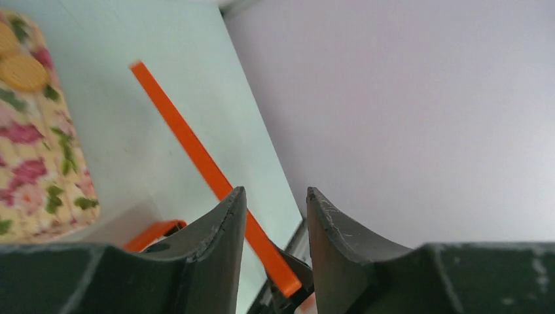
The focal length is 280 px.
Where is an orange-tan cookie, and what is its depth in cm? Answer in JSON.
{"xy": [23, 73], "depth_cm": 35.9}
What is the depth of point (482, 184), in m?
0.733
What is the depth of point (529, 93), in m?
0.619
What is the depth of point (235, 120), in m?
0.742
